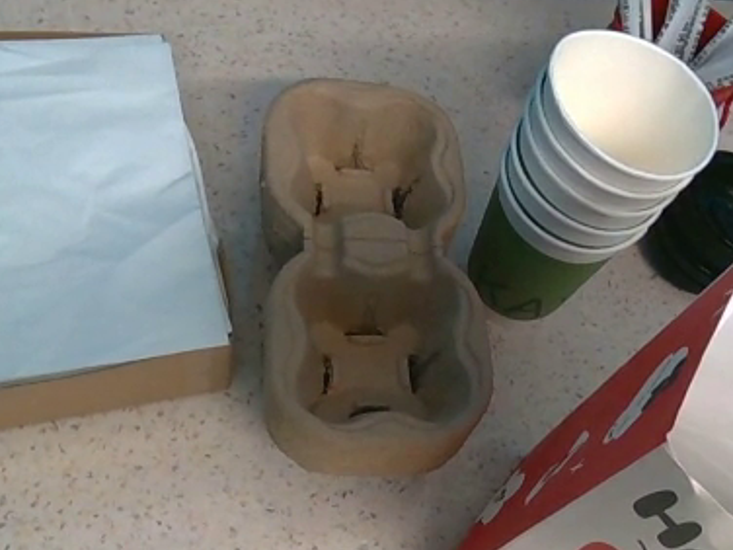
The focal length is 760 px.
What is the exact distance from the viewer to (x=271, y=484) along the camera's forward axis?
398 mm

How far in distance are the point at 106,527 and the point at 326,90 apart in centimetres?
25.3

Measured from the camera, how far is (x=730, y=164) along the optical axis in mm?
507

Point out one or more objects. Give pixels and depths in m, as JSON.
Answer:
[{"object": "carrier", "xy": [367, 303], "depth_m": 0.390}]

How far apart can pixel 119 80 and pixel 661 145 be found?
0.960ft

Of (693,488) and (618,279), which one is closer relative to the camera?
(693,488)

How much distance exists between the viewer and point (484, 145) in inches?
21.88

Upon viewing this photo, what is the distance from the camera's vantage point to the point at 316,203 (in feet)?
1.433

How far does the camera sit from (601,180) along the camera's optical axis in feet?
1.110

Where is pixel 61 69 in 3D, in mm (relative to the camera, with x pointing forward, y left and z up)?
(440, 163, 109)

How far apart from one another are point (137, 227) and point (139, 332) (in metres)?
0.059

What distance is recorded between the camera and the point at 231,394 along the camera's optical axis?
1.382 feet

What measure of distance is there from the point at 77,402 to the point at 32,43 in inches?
7.91

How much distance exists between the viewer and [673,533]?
0.165 meters

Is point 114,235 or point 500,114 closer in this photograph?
point 114,235

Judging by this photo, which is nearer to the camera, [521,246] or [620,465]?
[620,465]

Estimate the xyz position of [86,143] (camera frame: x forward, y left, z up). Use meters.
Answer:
(0.418, 0.143, 0.067)

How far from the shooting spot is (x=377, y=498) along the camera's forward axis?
40.3 centimetres
